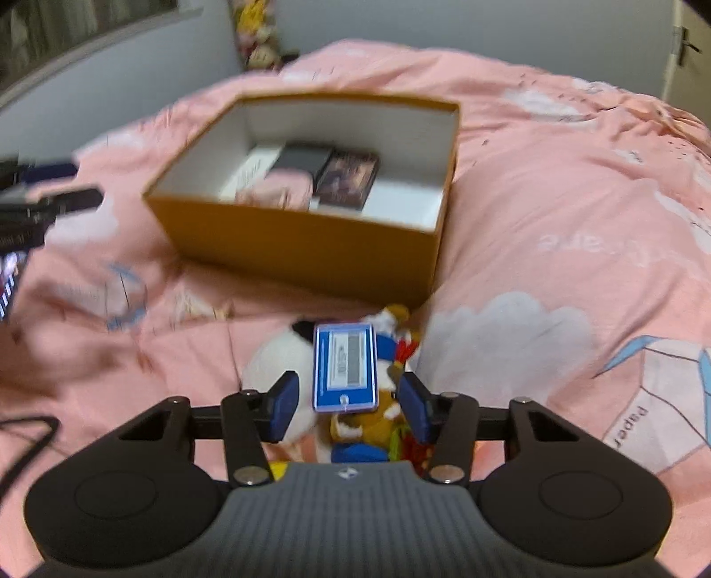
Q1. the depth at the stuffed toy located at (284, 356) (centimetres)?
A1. 22.9 cm

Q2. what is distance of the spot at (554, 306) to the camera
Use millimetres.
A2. 166 mm

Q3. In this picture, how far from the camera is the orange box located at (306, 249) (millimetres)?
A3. 274 mm

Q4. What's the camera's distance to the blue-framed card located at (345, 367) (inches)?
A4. 8.0 in

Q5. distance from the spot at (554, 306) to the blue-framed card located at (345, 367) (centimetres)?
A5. 13.2 cm

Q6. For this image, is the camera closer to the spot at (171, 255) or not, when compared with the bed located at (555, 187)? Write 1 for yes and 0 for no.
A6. 0

